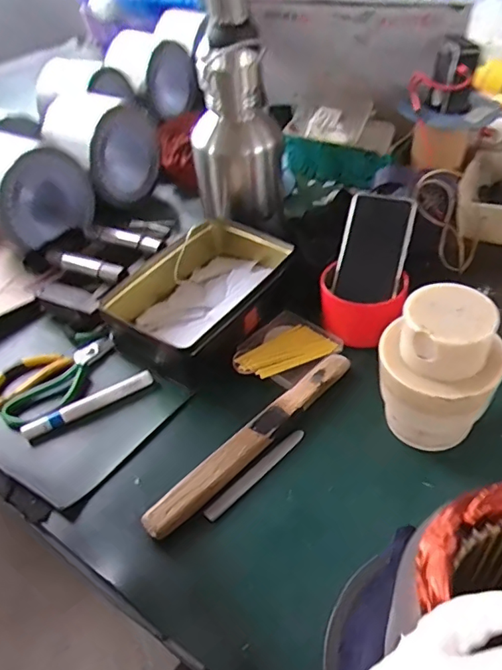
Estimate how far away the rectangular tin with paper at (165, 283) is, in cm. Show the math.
Opposite edges: (130, 360), (287, 242)
Real size across the view: about 24.3 cm
Size in pixels = sqrt((287 - 130)^2 + (360 - 242)^2) = 196 px
Focal length: about 520 px
Distance = focal length * real size / size in pixels = 520 * 24.3 / 196 = 64.5 cm
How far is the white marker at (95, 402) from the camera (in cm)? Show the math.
Opposite edges: (23, 436), (151, 375)
Real size across the view: about 15.7 cm
Size in pixels = sqrt((151 - 23)^2 + (436 - 375)^2) = 142 px
Distance = focal length * real size / size in pixels = 520 * 15.7 / 142 = 57.5 cm
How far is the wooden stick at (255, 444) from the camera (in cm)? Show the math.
Opposite edges: (147, 533), (346, 356)
Real size across the view: about 26.9 cm
Size in pixels = sqrt((346 - 147)^2 + (533 - 356)^2) = 266 px
Distance = focal length * real size / size in pixels = 520 * 26.9 / 266 = 52.6 cm
